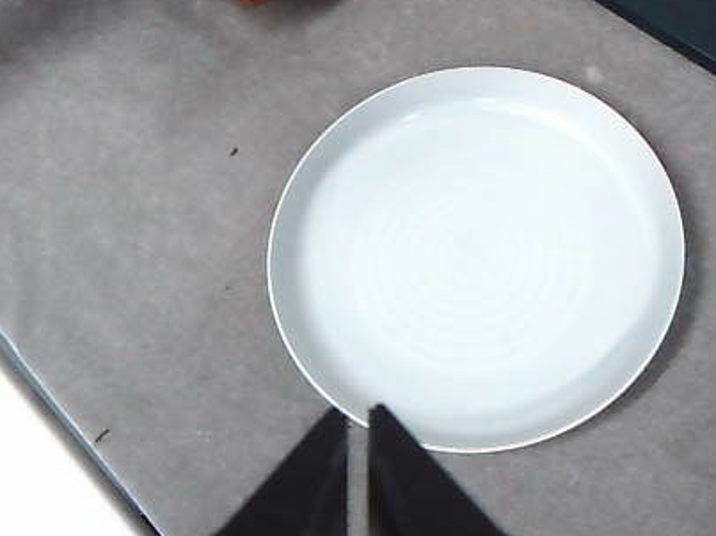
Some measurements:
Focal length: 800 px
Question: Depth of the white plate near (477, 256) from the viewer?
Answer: Roughly 37.3 centimeters.

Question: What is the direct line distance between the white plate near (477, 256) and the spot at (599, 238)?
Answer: Roughly 5.5 centimeters.

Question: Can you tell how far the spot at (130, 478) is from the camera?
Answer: Roughly 37.8 centimeters.

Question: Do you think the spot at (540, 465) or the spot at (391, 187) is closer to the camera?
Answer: The spot at (540, 465).

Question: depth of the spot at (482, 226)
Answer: Roughly 37.7 centimeters.

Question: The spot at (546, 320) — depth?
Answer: Roughly 35.5 centimeters.

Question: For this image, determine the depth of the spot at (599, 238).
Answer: Roughly 36.2 centimeters.

